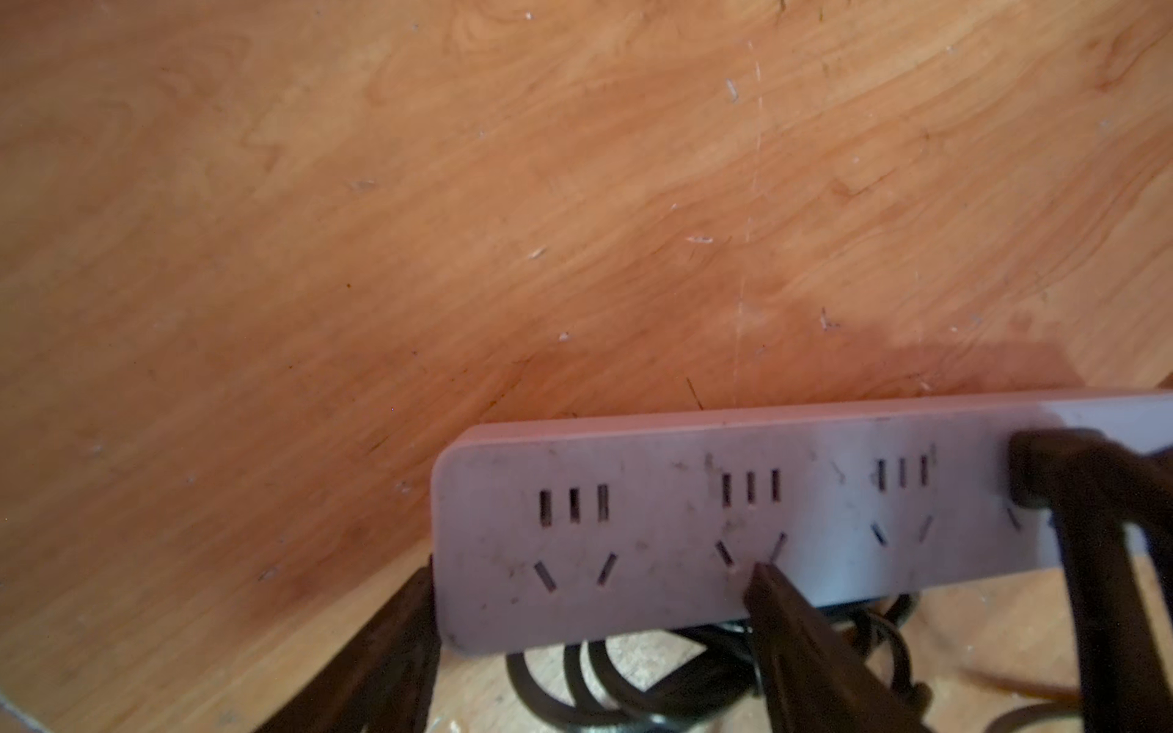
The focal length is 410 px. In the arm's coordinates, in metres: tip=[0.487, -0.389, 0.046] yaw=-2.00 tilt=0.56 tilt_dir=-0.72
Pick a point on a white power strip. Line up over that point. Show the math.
White power strip: at (605, 525)
Spot straight below the gripper: (593, 586)
Error right in the image ≈ 0.001 m
Error up in the image ≈ 0.016 m
Image right, in the arm's axes = (cos(yaw), sin(yaw)) = (cos(-2.00), sin(-2.00)) = (-0.416, -0.909)
Image up, in the arm's axes = (-sin(yaw), cos(yaw)) = (0.909, -0.416)
Move = error right * image right + error up * image up = 0.001 * (-0.416, -0.909) + 0.016 * (0.909, -0.416) = (0.014, -0.008) m
Target = tip + move = (0.487, -0.389) + (0.014, -0.008) = (0.501, -0.397) m
Distance to move = sqrt(0.014^2 + (-0.008)^2) = 0.016 m
Lined up already (within 0.02 m)? 0.016 < 0.02, so yes
